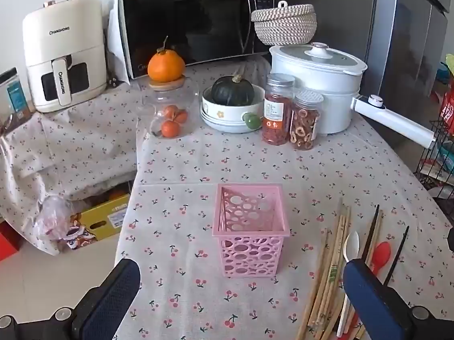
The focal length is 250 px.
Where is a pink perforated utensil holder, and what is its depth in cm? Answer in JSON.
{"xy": [245, 247], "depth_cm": 26.4}
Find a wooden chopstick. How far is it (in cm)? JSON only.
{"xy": [325, 238], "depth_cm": 35.1}
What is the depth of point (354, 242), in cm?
34.1
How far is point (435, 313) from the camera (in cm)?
23.7
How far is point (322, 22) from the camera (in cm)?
66.9
